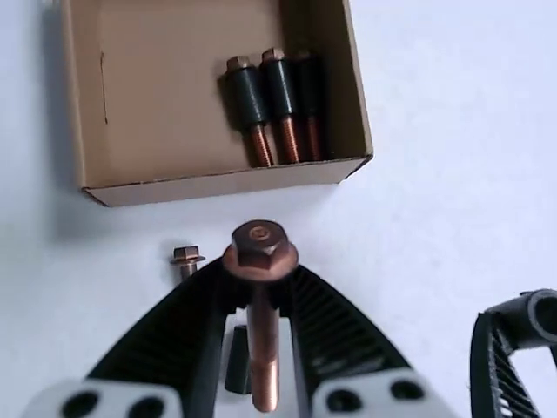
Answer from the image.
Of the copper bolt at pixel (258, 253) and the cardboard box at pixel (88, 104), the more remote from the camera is the cardboard box.
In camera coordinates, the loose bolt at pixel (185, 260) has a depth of 241 millimetres.
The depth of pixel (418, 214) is 283 millimetres.
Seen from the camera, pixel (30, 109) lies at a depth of 258 millimetres.
